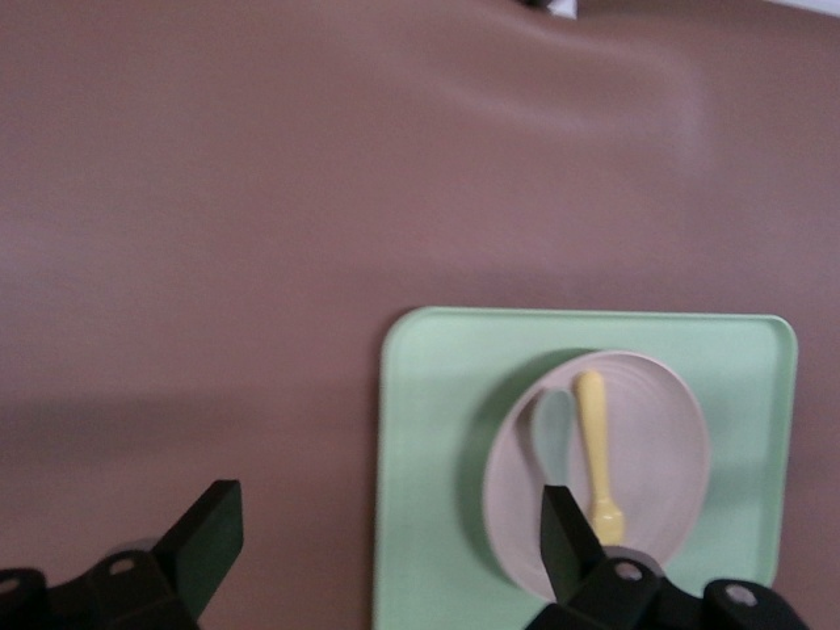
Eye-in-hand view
**Question:** On which side, left or right, of the fingers is the plate located at (654, 416)?
**Answer:** Right.

**Question:** How much farther forward along the tool axis is the plate located at (654, 416) than the fingertips?
**Answer:** 234 millimetres.

**Question:** Determine how far the end effector tips are from the tray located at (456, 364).
**Answer:** 198 millimetres.

